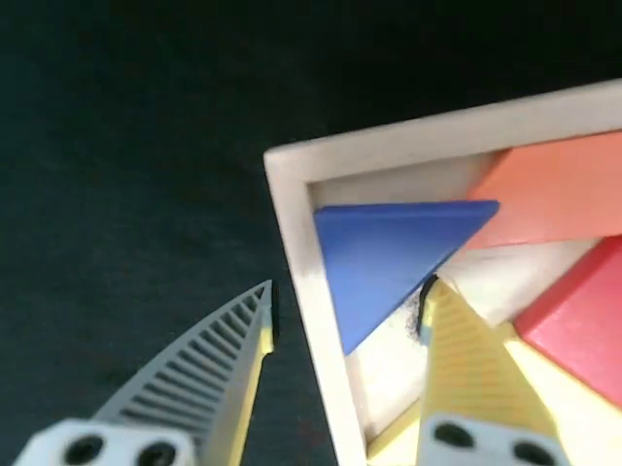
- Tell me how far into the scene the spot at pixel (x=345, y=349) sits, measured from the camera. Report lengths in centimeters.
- The depth is 13.5 centimeters.
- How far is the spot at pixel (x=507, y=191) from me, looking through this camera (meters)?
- The spot at pixel (x=507, y=191) sits about 0.111 meters away.
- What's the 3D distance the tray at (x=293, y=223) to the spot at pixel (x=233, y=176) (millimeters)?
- Roughly 23 millimeters.
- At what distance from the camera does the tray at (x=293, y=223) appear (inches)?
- The depth is 4.9 inches.
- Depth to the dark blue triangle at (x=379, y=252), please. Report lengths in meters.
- About 0.121 meters from the camera.
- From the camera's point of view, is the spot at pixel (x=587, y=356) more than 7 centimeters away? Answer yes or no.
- yes
